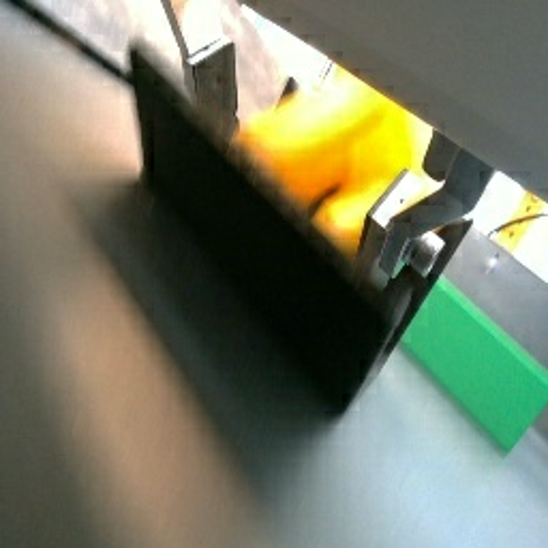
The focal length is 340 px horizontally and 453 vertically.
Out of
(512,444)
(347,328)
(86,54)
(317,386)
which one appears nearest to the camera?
(347,328)

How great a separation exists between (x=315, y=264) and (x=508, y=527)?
0.419 feet

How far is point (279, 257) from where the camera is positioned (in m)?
0.104

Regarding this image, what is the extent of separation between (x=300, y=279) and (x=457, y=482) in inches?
3.95

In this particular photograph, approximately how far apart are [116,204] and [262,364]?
2.60 inches

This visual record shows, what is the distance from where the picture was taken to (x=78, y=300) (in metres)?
0.071

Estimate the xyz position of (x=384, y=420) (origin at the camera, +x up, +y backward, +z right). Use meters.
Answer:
(-0.044, -0.134, 0.047)

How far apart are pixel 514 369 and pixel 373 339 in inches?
8.28

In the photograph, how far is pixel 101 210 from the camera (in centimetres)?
10.6

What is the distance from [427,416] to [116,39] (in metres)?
0.329

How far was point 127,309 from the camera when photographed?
0.080m

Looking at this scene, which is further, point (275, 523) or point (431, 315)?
point (431, 315)

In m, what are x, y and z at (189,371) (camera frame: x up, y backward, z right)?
(-0.017, -0.078, -0.018)

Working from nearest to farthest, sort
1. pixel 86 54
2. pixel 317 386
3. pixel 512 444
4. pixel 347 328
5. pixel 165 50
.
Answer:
1. pixel 347 328
2. pixel 317 386
3. pixel 512 444
4. pixel 86 54
5. pixel 165 50

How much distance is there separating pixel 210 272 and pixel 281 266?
0.110 feet

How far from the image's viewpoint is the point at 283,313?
0.114 meters

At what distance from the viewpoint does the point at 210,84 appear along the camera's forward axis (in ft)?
0.464

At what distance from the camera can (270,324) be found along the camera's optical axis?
121 millimetres

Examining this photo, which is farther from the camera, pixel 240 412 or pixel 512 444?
pixel 512 444

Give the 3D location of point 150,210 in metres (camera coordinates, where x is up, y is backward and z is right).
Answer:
(0.019, -0.132, -0.046)

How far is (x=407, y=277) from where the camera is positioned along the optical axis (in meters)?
0.167

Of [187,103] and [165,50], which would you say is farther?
[165,50]

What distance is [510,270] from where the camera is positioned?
512mm
